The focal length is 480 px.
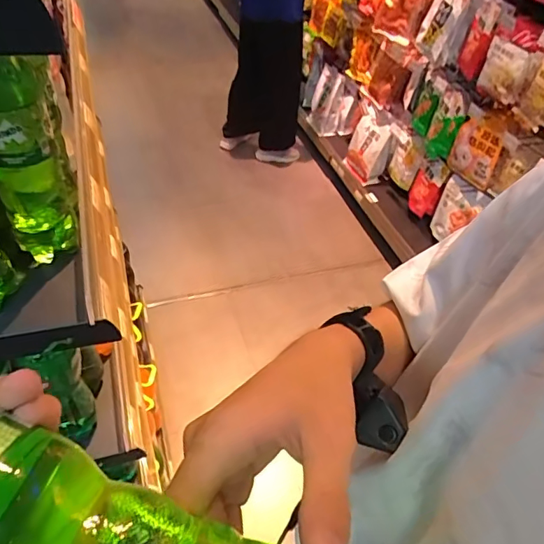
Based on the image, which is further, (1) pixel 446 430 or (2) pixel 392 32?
(2) pixel 392 32

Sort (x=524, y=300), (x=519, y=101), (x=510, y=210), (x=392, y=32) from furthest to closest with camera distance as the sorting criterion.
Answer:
1. (x=392, y=32)
2. (x=519, y=101)
3. (x=510, y=210)
4. (x=524, y=300)

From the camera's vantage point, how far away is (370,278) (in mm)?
2229

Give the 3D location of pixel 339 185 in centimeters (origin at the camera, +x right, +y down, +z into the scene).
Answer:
(32.6, -41.8, 232.7)

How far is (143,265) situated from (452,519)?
6.680 feet

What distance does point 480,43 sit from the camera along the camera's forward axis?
1669 mm

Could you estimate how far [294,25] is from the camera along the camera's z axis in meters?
2.27

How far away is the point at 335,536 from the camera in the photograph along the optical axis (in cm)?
17.8

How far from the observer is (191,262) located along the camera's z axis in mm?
2294

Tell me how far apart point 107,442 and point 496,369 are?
0.63m

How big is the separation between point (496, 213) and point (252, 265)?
7.064 feet

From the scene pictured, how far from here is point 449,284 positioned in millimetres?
369

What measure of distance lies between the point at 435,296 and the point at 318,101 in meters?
2.37

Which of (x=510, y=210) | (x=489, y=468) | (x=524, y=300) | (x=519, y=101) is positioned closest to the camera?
(x=489, y=468)

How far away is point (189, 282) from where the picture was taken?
2.29 m

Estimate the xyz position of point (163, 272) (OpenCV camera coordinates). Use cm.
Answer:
(-49.9, 0.2, 222.1)

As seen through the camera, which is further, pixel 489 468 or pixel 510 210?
pixel 510 210

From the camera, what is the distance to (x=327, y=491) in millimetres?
194

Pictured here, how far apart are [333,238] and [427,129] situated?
809 millimetres

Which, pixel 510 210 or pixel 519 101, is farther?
pixel 519 101

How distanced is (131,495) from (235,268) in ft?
7.44

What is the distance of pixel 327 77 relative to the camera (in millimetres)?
2499

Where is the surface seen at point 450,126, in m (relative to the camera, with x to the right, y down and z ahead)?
(0.685, -0.557, 1.845)
